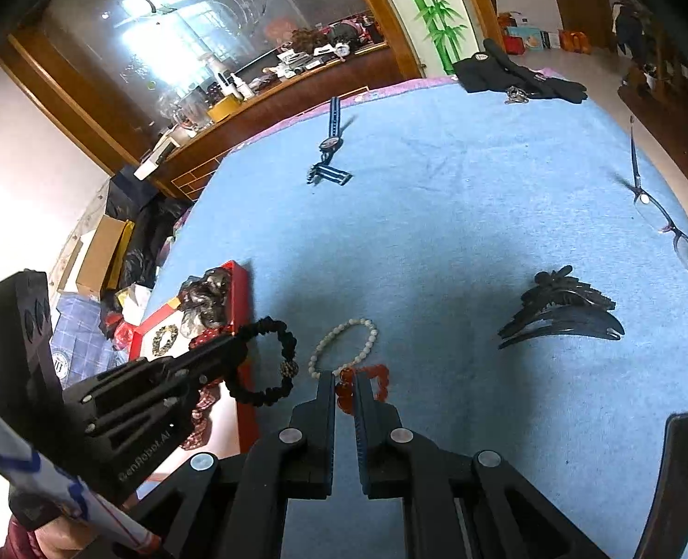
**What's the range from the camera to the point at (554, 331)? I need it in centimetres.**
That's 17.3 cm.

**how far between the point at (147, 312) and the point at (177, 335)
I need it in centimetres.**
Best guess: 18.3 cm.

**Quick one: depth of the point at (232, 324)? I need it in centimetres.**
It's 29.0 cm away.

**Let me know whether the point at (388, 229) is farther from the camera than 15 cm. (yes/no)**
yes

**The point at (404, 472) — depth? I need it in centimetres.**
The depth is 6.3 cm.

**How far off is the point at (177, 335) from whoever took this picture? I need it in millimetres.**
It's about 364 mm away.

